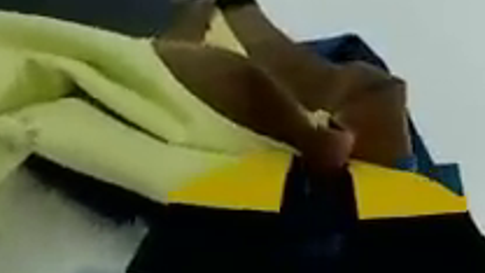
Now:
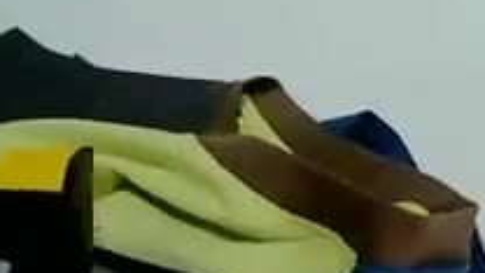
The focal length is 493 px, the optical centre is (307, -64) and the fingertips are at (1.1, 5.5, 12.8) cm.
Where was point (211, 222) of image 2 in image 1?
[158, 134]
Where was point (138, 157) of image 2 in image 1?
[91, 60]
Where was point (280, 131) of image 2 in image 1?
[253, 51]
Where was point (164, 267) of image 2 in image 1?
[101, 180]
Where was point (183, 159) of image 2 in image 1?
[134, 65]
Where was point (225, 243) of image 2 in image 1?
[170, 157]
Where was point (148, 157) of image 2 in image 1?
[100, 61]
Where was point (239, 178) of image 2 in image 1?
[188, 87]
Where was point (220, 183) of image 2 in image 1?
[169, 91]
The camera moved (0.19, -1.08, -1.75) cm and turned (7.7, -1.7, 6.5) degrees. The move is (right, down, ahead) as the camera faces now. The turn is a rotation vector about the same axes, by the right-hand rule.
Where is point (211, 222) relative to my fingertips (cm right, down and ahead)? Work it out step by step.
In image 1: (158, 134)
Lens distortion: too large to triangulate
Estimated depth ≈ 15.2 cm
Right of the camera ≈ -3.4 cm
Down from the camera ≈ 10.2 cm
From the fingertips = (right, down, depth) - fingertips = (-3.4, 10.2, 15.2) - (1.1, 5.5, 12.8) = (-4.5, 4.7, 2.4) cm
Between the fingers? no
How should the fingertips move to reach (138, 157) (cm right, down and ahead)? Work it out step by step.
In image 1: (91, 60)
Lens distortion: too large to triangulate
Estimated depth ≈ 17.4 cm
Right of the camera ≈ -6.7 cm
Down from the camera ≈ 8.8 cm
From the fingertips = (right, down, depth) - fingertips = (-6.7, 8.8, 17.4) - (1.1, 5.5, 12.8) = (-7.8, 3.3, 4.6) cm
Between the fingers? no
